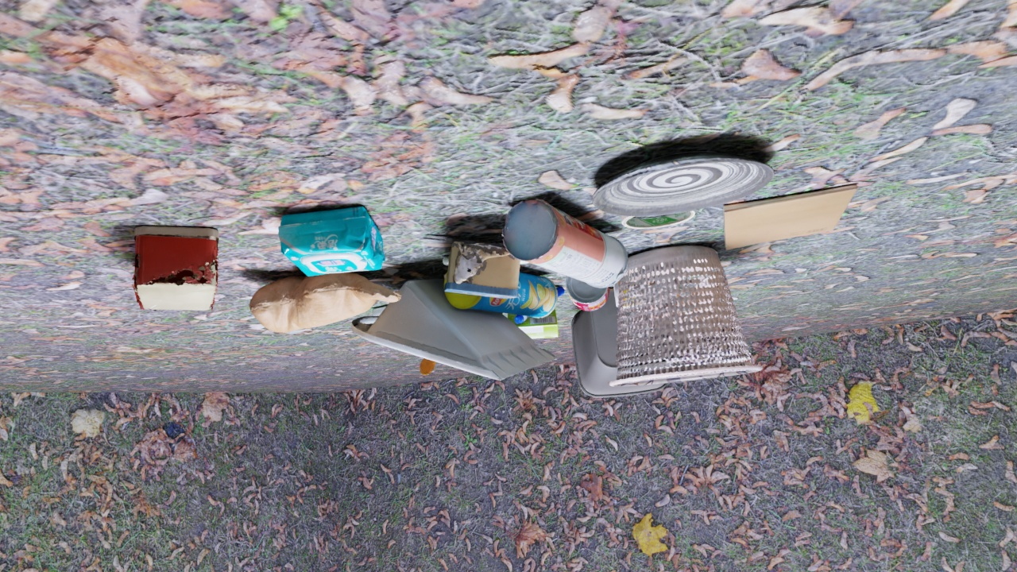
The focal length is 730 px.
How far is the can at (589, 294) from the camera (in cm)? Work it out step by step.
Edges: (564, 287), (607, 299)
Real size ≈ 7.1 cm
Apparent size = √((607 − 564)² + (299 − 287)²) = 45 px
Distance = focal length × real size / apparent size = 730 × 7.1 / 45 = 115.2 cm
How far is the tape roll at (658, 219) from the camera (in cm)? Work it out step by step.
Edges: (622, 222), (694, 216)
Real size ≈ 8.5 cm
Apparent size = √((694 − 622)² + (222 − 216)²) = 72 px
Distance = focal length × real size / apparent size = 730 × 8.5 / 72 = 86.2 cm
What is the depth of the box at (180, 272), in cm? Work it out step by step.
Edges: (176, 226), (176, 310)
Real size ≈ 9.6 cm
Apparent size = 310 − 226 = 84 px
Distance = focal length × real size / apparent size = 730 × 9.6 / 84 = 83.4 cm
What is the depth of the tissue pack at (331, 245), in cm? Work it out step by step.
Edges: (281, 249), (382, 238)
Real size ≈ 11.2 cm
Apparent size = √((382 − 281)² + (249 − 238)²) = 102 px
Distance = focal length × real size / apparent size = 730 × 11.2 / 102 = 80.2 cm
